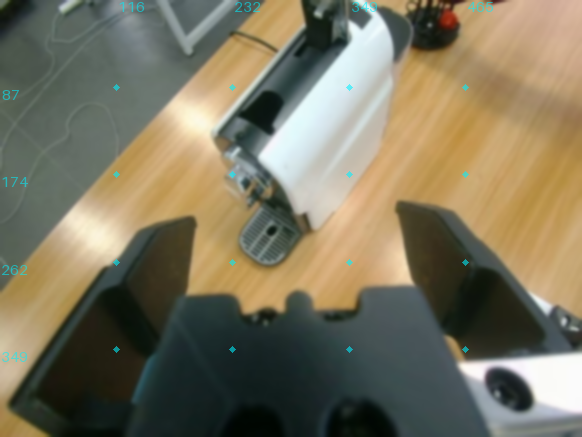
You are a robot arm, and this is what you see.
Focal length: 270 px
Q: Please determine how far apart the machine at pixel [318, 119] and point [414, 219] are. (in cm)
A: 17.4
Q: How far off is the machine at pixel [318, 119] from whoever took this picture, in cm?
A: 24.7
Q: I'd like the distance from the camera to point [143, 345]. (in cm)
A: 8.4
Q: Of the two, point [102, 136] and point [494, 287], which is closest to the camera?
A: point [494, 287]
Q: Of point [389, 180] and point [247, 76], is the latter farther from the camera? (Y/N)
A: Y.
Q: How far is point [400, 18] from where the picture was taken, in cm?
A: 31.0
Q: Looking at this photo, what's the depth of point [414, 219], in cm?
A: 10.8
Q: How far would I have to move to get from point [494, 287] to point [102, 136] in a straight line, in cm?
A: 201.8
